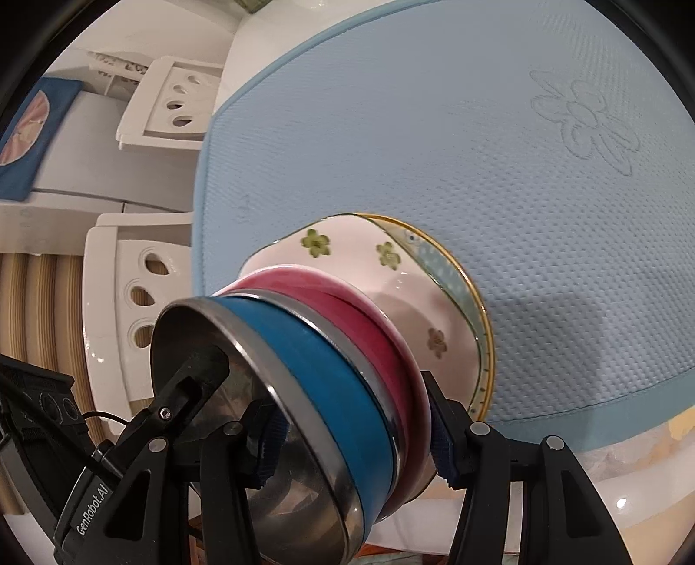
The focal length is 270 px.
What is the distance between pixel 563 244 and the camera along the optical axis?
0.129 meters

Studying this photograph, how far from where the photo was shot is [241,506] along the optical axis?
0.162 ft

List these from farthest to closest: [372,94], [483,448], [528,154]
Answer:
[372,94] > [528,154] > [483,448]

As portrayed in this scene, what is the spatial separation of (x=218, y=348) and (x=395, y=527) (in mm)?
235

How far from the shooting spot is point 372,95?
18.7cm

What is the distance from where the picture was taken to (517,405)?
5.68 inches

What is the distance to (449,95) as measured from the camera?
0.156 metres

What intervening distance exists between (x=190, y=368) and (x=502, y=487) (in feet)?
0.399

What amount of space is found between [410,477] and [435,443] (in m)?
0.031

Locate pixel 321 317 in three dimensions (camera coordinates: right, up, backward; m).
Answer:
(-0.010, -0.003, -0.090)

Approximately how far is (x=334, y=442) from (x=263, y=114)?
1.147ft

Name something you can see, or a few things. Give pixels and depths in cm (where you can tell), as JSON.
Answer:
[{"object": "blue mat", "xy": [478, 130], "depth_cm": 15.0}, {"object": "round gold-rimmed plate", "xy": [473, 313]}]

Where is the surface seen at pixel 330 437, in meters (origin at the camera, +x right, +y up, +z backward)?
(-0.005, -0.035, -0.067)

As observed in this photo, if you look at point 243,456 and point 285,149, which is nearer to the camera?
point 243,456

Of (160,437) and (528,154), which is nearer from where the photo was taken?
(160,437)

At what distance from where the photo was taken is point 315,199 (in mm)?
218

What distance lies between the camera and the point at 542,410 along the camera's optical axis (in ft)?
0.444

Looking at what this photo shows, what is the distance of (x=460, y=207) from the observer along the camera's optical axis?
0.532 ft
